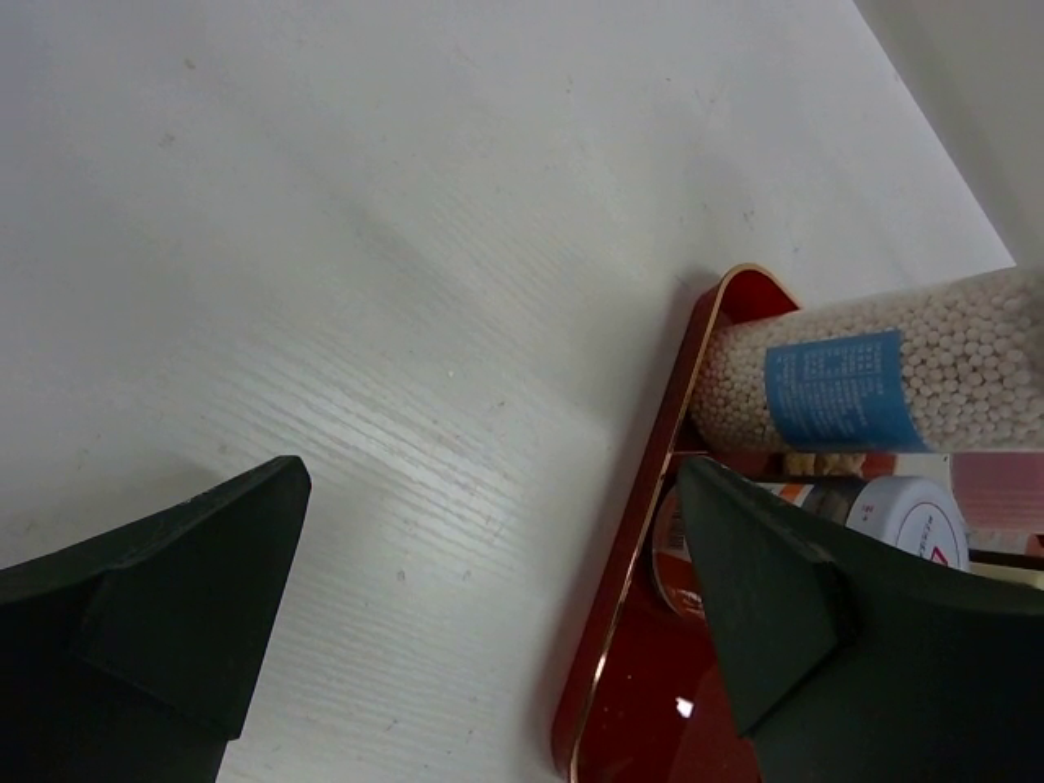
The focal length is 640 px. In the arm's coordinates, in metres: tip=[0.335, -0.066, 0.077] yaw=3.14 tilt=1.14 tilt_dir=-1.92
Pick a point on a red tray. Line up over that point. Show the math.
Red tray: pixel (643, 716)
Where the gripper would land: (373, 477)
Offset right in the picture ≈ 0.117 m
Offset up in the picture ≈ -0.096 m
Picture right, in the arm's axes = (cos(yaw), sin(yaw)) = (cos(3.14), sin(3.14)) = (-1.000, 0.002)
Picture up, in the arm's axes = (-sin(yaw), cos(yaw)) = (-0.002, -1.000)
Move = offset right * picture right + offset up * picture up = 0.117 * (-1.000, 0.002) + (-0.096) * (-0.002, -1.000) = (-0.117, 0.096) m
Target = tip + move = (0.335, -0.066) + (-0.117, 0.096) = (0.218, 0.030) m
Length of the move = sqrt((-0.117)^2 + 0.096^2) = 0.151 m
Lined up to begin with (within 0.02 m)? 0.151 >= 0.02, so no
